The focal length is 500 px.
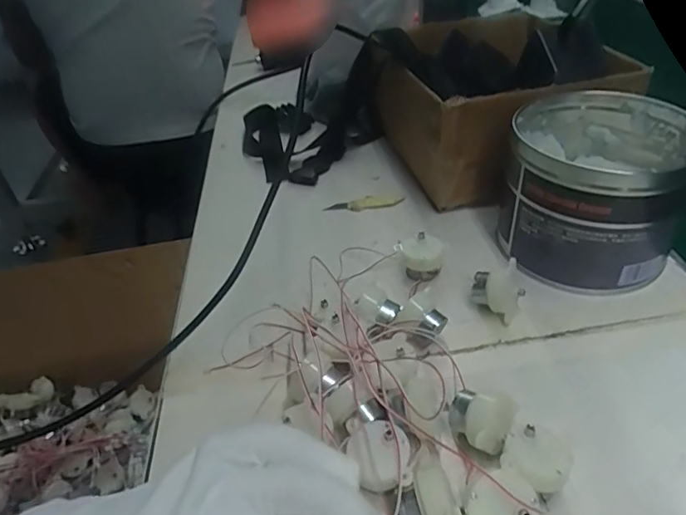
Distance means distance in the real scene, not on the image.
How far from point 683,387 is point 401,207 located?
0.257 meters

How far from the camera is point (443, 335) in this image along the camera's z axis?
1.115 ft

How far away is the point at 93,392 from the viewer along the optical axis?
67.9 cm

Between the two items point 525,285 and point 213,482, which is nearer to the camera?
point 213,482

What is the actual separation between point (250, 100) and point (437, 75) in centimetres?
27.4

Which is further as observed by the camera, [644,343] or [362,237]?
[362,237]

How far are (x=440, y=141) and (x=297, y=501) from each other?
0.308 m

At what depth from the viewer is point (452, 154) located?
0.419 meters

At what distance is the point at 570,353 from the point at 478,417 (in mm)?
102

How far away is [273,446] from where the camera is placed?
208 mm

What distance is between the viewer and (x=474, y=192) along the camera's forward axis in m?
0.450

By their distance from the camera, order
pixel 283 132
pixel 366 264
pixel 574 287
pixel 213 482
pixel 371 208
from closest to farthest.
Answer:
1. pixel 213 482
2. pixel 574 287
3. pixel 366 264
4. pixel 371 208
5. pixel 283 132

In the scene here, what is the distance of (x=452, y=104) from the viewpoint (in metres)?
0.388

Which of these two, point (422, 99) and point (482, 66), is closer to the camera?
point (422, 99)

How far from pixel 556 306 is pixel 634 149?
16.0 cm

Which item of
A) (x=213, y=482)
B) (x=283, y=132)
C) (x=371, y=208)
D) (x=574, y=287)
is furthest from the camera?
(x=283, y=132)

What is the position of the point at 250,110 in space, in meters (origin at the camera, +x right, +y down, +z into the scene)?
(-0.114, -0.182, 0.620)

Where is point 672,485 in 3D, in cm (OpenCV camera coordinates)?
(16.8, 11.6, 25.5)

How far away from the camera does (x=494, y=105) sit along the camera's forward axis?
0.394 m

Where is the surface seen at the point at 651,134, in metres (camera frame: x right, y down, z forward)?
(0.243, -0.097, 0.388)

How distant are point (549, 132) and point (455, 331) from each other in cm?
19.6

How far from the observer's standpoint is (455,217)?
44.8 cm

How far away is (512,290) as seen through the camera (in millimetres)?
353
